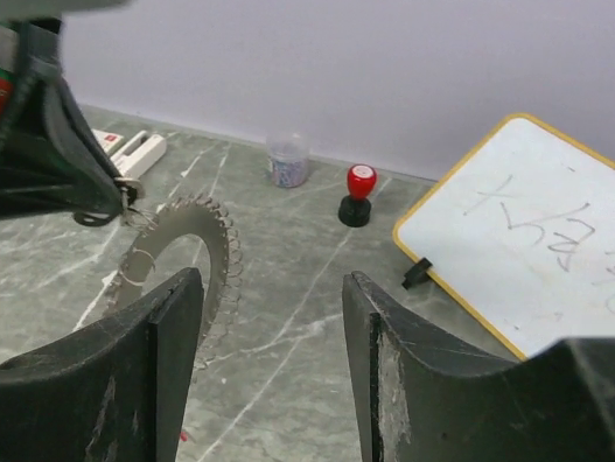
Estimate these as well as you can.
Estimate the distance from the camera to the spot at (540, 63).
0.535 m.
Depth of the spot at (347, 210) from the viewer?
0.577 m.
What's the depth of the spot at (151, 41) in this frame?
0.641 m.
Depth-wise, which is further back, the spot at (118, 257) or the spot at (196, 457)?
The spot at (118, 257).
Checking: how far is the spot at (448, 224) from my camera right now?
0.518 m.
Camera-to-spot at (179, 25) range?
0.614 m.
